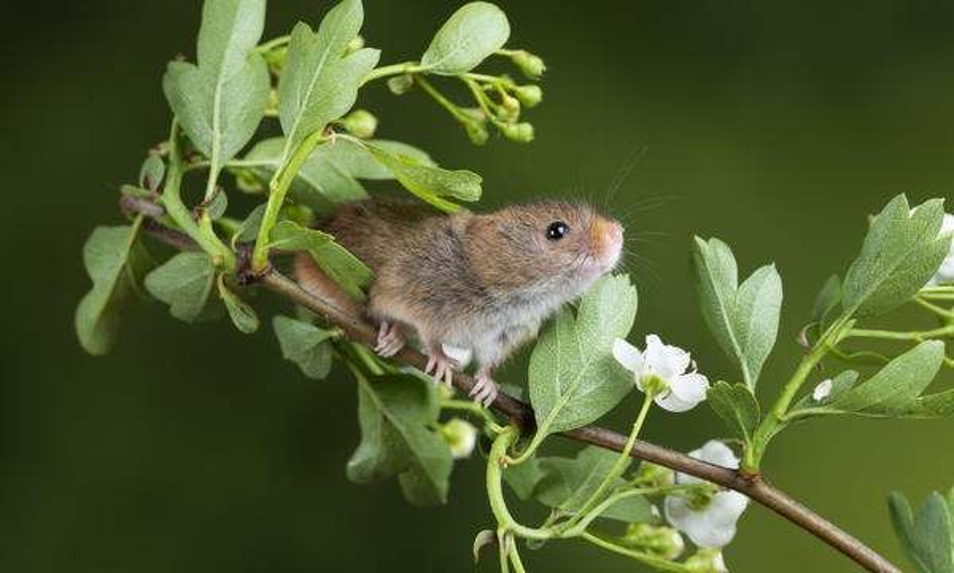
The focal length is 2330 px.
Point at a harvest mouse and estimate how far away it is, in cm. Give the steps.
Location: (471, 272)
Edge pixels: (302, 285), (614, 266)
Apparent size = sqrt((614 - 302)**2 + (285 - 266)**2) = 313 px
Physical size ~ 5.3 cm
Distance = focal length * physical size / apparent size = 2330 * 5.3 / 313 = 39.5 cm
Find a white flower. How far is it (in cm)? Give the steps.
Location: (714, 508)
Edge pixels: (701, 546), (717, 441)
Apparent size = sqrt((717 - 701)**2 + (546 - 441)**2) = 106 px
Physical size ~ 1.7 cm
Distance = focal length * physical size / apparent size = 2330 * 1.7 / 106 = 37.4 cm
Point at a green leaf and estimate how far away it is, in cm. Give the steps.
Location: (331, 171)
Edge pixels: (255, 174), (433, 164)
Apparent size = sqrt((433 - 255)**2 + (174 - 164)**2) = 178 px
Physical size ~ 3.0 cm
Distance = focal length * physical size / apparent size = 2330 * 3.0 / 178 = 39.3 cm
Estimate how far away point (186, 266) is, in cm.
38.3
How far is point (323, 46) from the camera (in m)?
0.345
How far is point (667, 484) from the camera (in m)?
0.374
